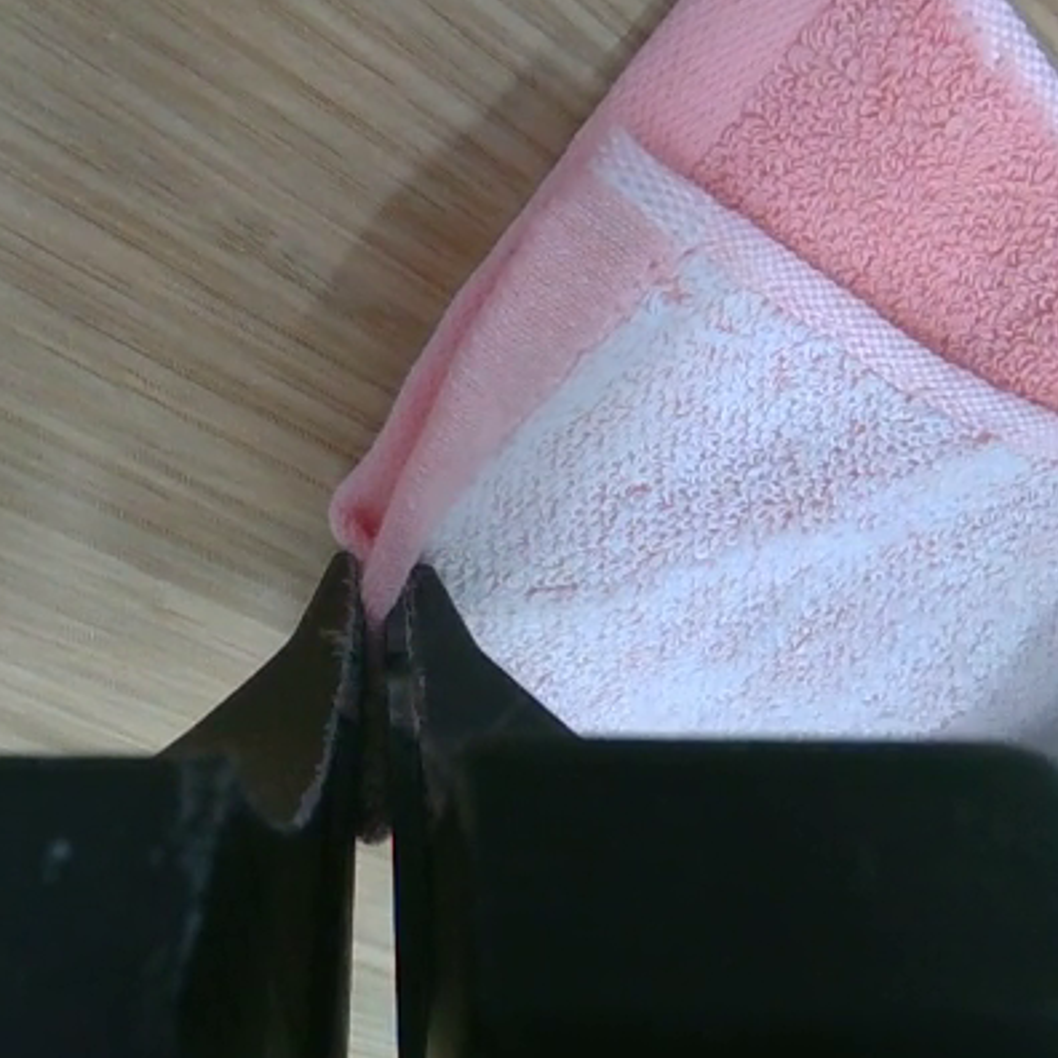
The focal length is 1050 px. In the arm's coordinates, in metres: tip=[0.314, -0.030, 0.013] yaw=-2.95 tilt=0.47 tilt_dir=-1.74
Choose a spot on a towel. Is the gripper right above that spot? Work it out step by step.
Towel: pixel (837, 415)
Going straight down, the gripper lands at: (383, 584)
Offset right in the picture ≈ 0.063 m
Offset up in the picture ≈ 0.024 m
Picture right, in the arm's axes = (cos(yaw), sin(yaw)) = (cos(-2.95), sin(-2.95)) = (-0.982, -0.190)
Picture up, in the arm's axes = (-sin(yaw), cos(yaw)) = (0.190, -0.982)
Move = offset right × picture right + offset up × picture up = 0.063 × (-0.982, -0.190) + 0.024 × (0.190, -0.982) = (-0.057, -0.036) m
Goal = tip + move = (0.314, -0.030) + (-0.057, -0.036) = (0.257, -0.066) m
Distance to move = √((-0.057)² + (-0.036)²) = 0.067 m
Lined up (within 0.02 m)? 0.067 ≥ 0.02, so no
